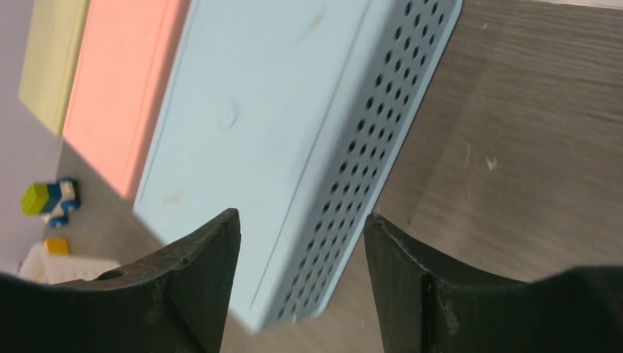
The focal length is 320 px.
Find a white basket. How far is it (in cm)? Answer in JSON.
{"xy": [301, 75], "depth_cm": 20.1}
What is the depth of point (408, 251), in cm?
9.4
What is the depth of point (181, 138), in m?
0.273
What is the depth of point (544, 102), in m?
0.201
